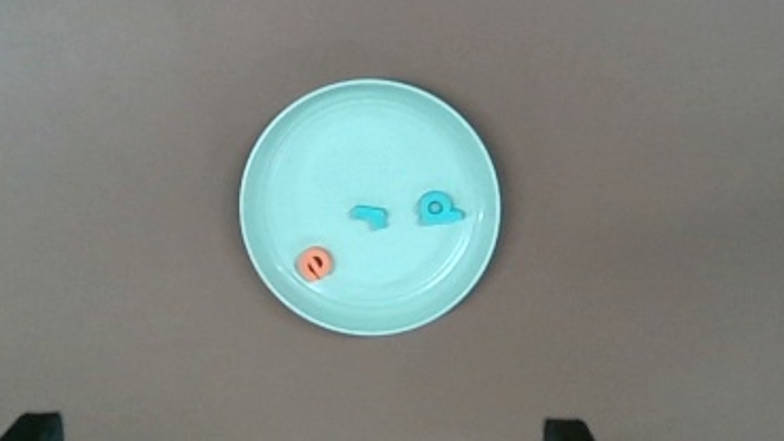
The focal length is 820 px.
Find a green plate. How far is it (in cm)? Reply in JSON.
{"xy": [367, 172], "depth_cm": 64.3}
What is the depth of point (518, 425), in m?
0.667
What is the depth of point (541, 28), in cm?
62.7
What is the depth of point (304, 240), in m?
0.650
